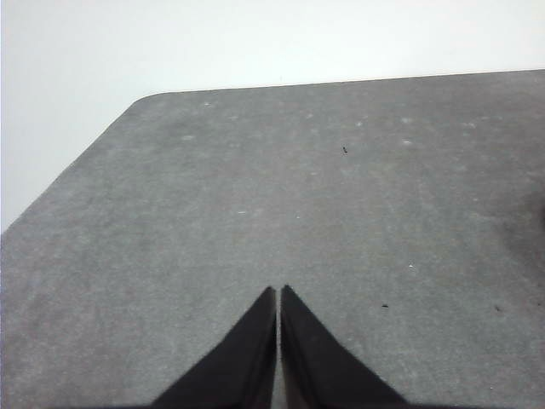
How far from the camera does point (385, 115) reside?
0.553m

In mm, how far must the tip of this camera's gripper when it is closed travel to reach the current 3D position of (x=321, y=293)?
161

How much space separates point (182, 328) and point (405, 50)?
596mm

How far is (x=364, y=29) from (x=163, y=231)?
48.9cm

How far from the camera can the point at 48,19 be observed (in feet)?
2.092

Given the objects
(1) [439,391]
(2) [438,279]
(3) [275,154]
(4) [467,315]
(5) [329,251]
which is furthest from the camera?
(3) [275,154]

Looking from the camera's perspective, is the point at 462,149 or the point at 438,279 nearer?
the point at 438,279

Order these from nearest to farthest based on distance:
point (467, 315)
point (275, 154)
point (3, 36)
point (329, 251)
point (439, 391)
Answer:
point (439, 391)
point (467, 315)
point (329, 251)
point (275, 154)
point (3, 36)

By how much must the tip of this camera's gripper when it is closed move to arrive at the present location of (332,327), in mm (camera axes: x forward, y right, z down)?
(130, 34, 51)

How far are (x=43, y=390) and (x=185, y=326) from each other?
0.288 feet

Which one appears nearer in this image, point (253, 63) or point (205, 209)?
point (205, 209)

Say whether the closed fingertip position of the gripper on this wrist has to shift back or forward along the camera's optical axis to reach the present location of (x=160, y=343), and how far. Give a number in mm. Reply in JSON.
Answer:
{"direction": "forward", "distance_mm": 129}

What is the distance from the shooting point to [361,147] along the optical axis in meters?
0.469

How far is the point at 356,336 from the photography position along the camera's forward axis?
247mm

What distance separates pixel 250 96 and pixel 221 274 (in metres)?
0.443

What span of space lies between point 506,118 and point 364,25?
0.271m

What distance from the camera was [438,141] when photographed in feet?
1.538

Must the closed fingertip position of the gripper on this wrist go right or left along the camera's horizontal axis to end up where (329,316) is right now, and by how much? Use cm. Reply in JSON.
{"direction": "right", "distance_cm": 3.3}

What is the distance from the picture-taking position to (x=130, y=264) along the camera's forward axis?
1.045 feet

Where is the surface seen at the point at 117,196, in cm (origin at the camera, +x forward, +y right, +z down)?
(41.1, -17.0, -0.9)

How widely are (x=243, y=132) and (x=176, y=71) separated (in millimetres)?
233

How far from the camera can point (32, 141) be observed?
743 mm

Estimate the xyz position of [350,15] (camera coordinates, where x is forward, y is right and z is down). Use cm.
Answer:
(62.7, 11.5, -30.6)

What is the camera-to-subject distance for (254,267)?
1.001 feet

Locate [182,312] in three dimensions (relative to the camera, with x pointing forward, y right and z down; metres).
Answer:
(0.272, -0.068, 0.075)

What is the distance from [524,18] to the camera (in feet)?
2.055

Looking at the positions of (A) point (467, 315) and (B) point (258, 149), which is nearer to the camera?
(A) point (467, 315)
